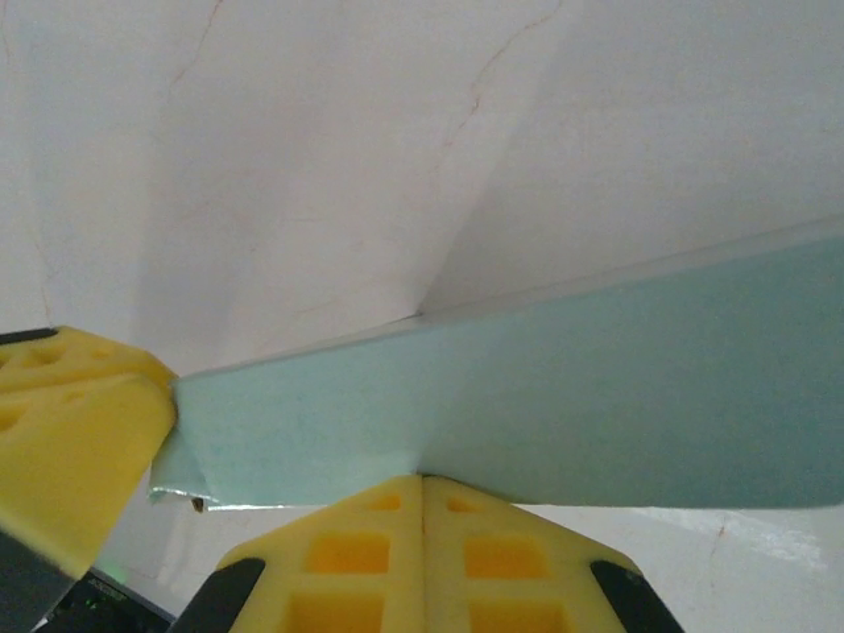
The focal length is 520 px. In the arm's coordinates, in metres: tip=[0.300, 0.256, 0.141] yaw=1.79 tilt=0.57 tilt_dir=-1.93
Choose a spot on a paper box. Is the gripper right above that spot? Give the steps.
Paper box: pixel (594, 396)
Where the gripper would land: (578, 353)
Gap right in the image ~ 0.028 m
Gap up in the image ~ 0.024 m (measured in the arm's xy plane; from this camera angle, the point appears below the landing spot)
Image right, in the arm's axes = (cos(yaw), sin(yaw)) = (cos(1.79), sin(1.79)) = (-0.217, 0.976)
Image up, in the arm's axes = (-sin(yaw), cos(yaw)) = (-0.976, -0.217)
Move = gap right * image right + gap up * image up = 0.028 * (-0.217, 0.976) + 0.024 * (-0.976, -0.217) = (-0.029, 0.022) m
Target = tip + move = (0.300, 0.256) + (-0.029, 0.022) = (0.271, 0.278) m
Distance to move = sqrt((-0.029)**2 + 0.022**2) = 0.036 m
Lined up (within 0.02 m)? 0.036 >= 0.02, so no
